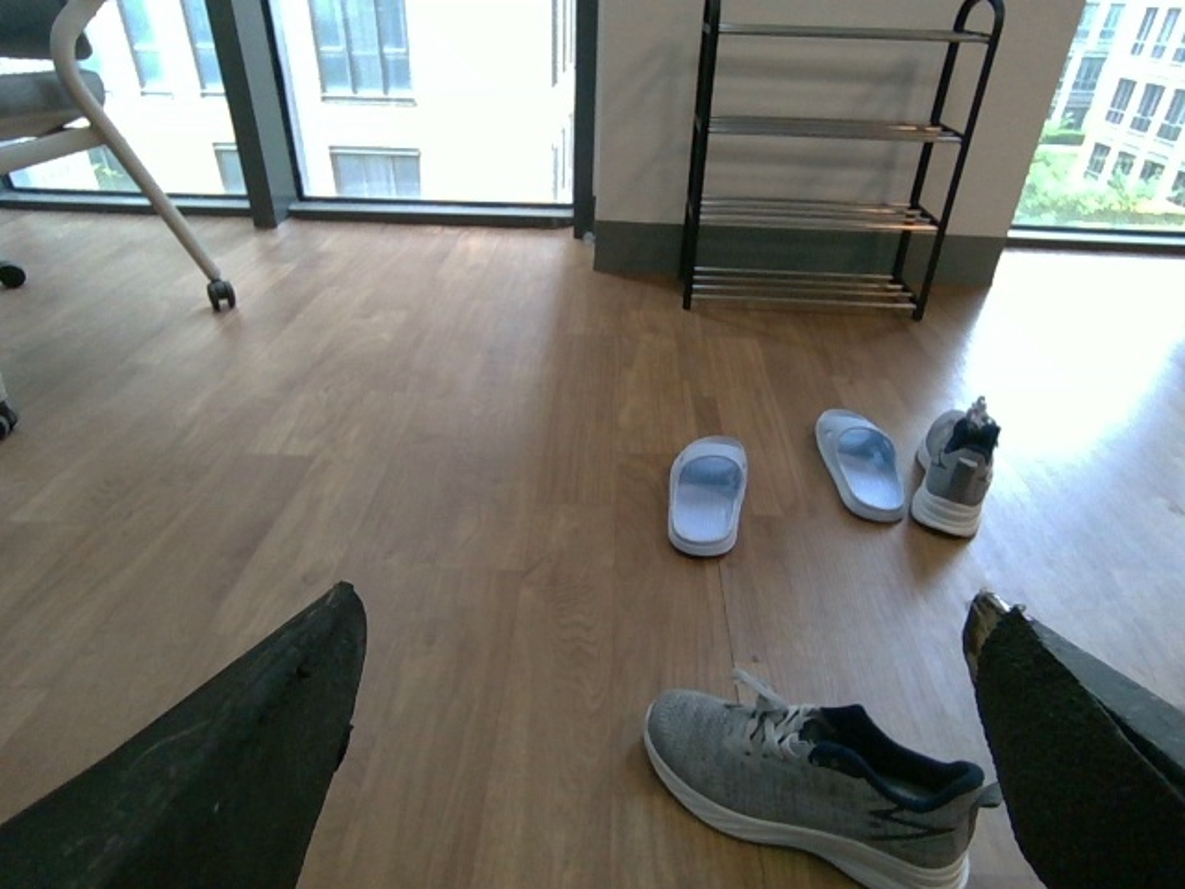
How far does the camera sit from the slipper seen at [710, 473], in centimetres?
~96.8 cm

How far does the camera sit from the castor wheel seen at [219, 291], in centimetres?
~153.8 cm

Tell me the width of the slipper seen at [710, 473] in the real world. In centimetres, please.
~9.1 cm

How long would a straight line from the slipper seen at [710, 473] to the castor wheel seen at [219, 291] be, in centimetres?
~115.4 cm

